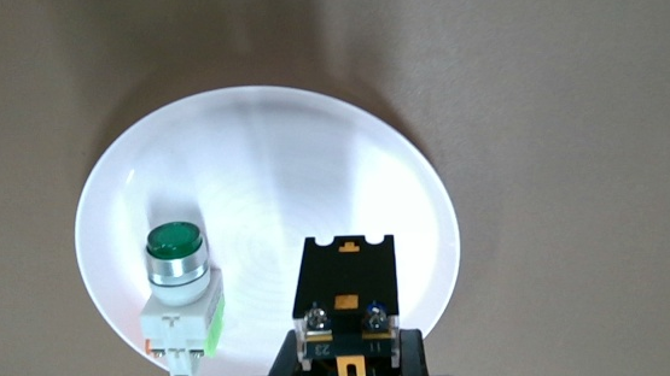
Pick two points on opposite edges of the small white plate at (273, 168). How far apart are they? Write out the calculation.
Real size: about 17.5 cm
Opposite edges: (83, 275), (440, 180)
Size in the image = sqrt((440 - 83)^2 + (275 - 180)^2) = 369 px
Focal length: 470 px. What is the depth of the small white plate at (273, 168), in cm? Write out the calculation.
Depth = focal length * real size / size in the image = 470 * 17.5 / 369 = 22.3 cm
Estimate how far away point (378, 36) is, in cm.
20.0
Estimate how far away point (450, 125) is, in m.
0.22
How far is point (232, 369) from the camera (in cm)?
26.7
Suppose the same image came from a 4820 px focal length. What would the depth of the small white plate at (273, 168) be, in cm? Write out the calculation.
Depth = focal length * real size / size in the image = 4820 * 17.5 / 369 = 228.6 cm
